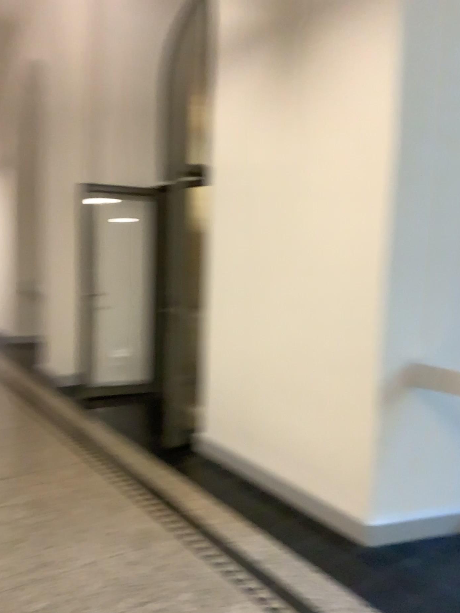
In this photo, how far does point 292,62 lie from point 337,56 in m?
0.35

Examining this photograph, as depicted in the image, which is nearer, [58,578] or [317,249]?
[58,578]

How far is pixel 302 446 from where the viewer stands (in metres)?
3.11

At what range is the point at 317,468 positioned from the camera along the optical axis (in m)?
3.02

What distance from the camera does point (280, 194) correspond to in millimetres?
3210

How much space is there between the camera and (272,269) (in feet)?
10.8

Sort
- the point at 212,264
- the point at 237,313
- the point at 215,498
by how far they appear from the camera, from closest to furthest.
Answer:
1. the point at 215,498
2. the point at 237,313
3. the point at 212,264

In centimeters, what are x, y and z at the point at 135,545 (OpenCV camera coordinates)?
(-47, 119, 265)

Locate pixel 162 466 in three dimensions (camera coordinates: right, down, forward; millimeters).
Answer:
(-468, 1114, 3721)

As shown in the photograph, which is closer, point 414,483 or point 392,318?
point 392,318

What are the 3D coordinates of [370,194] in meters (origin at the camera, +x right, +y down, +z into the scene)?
(0.70, -0.56, 2.68)

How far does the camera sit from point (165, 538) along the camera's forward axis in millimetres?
2732

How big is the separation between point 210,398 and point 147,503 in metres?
0.96

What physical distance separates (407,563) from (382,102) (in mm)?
2236

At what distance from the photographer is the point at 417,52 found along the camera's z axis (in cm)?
250

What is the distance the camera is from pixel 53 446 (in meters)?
3.95

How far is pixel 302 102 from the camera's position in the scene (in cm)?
303

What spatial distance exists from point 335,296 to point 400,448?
34.3 inches

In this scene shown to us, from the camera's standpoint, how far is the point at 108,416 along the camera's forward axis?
4.68m

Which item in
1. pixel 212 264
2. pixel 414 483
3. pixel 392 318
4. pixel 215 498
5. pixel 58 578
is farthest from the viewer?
pixel 212 264

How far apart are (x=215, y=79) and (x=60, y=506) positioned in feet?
9.68

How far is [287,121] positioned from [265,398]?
1.69 m

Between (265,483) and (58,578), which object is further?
(265,483)
